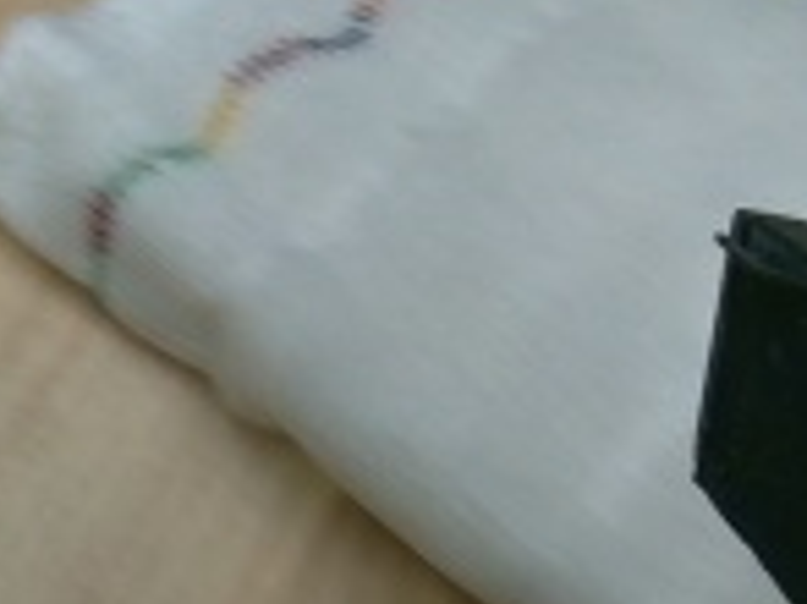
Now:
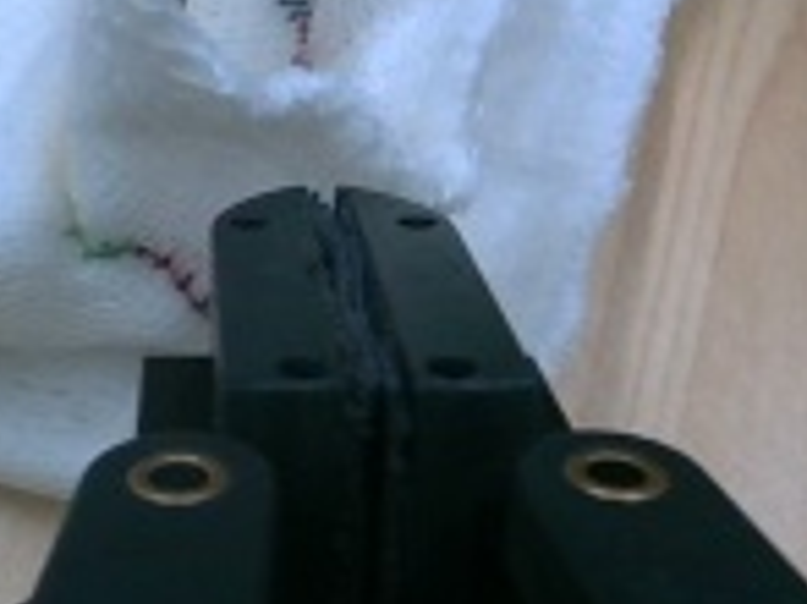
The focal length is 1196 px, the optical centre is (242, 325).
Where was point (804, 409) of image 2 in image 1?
out of view
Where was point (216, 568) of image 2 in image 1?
on the gripper
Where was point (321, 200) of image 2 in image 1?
moved
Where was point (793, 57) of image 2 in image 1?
out of view
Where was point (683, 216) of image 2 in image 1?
out of view
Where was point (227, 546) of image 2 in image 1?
on the gripper
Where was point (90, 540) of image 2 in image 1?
on the gripper
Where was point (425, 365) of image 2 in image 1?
on the gripper
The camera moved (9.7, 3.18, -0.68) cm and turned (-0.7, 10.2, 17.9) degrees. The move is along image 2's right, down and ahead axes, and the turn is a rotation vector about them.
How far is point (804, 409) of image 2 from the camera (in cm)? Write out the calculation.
Match in image 1: out of view, so can't triangulate
Depth ≈ 13.6 cm
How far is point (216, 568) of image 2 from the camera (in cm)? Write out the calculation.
Match in image 1: it moves with the camera, so can't triangulate
Depth ≈ 6.7 cm
